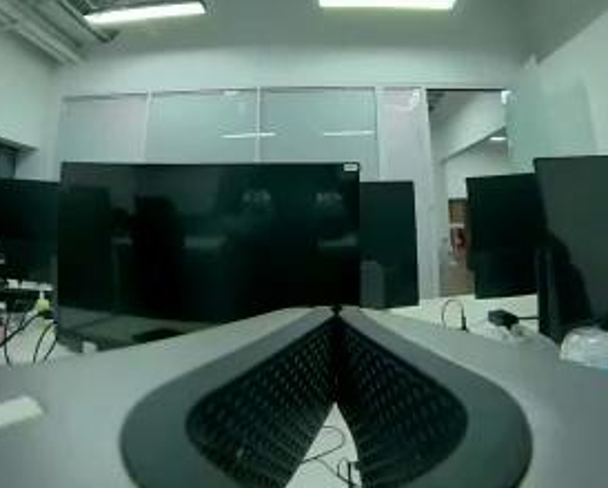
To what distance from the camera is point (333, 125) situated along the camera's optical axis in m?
2.948

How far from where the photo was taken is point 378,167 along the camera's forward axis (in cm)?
294.3

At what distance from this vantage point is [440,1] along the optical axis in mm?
2009

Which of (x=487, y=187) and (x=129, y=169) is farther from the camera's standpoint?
(x=487, y=187)

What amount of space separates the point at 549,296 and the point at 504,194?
0.334 meters

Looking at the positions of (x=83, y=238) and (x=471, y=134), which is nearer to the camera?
(x=83, y=238)

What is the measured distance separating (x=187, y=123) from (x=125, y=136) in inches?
27.53

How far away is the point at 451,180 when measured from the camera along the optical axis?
10.140 feet

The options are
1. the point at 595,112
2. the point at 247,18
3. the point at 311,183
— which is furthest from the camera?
the point at 247,18

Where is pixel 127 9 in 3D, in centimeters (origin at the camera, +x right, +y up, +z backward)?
(-155.9, 183.6, -220.7)

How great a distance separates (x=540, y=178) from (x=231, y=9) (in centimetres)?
347.8

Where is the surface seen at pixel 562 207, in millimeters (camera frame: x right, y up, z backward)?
(521, 46, -567)

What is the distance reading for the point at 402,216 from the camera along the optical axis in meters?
0.940

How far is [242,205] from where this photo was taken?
0.589m

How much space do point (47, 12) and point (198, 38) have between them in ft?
5.364

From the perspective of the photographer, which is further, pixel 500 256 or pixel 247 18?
pixel 247 18

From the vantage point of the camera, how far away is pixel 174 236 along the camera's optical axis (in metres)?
0.604

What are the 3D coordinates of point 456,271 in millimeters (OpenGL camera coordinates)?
(1475, -323, -3163)

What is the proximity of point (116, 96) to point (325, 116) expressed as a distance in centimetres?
223.9

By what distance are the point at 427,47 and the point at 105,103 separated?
3.451 m

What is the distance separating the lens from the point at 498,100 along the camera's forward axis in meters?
2.849

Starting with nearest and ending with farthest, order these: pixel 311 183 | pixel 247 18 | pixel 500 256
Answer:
pixel 311 183, pixel 500 256, pixel 247 18

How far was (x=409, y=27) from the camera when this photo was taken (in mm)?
2756
